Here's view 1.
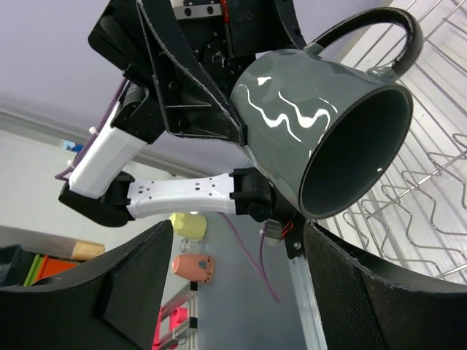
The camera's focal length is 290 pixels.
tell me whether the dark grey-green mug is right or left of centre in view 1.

Right

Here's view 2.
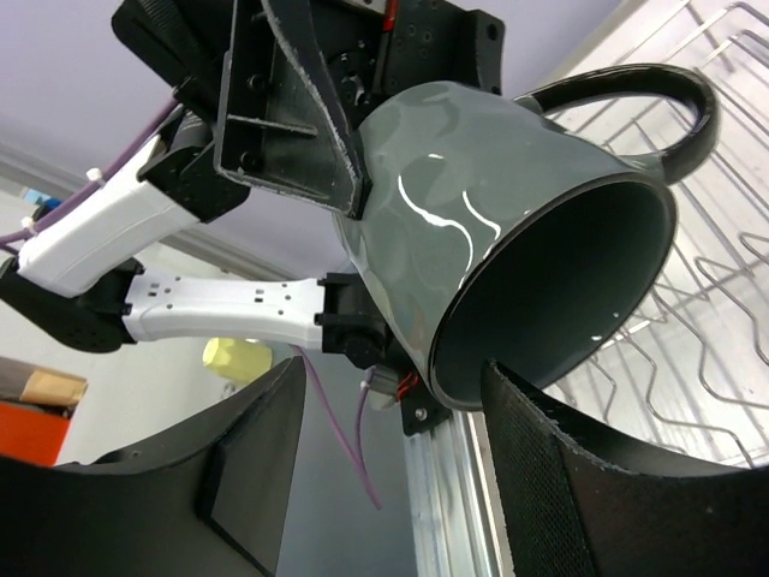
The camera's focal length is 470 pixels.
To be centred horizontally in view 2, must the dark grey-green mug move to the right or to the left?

Left

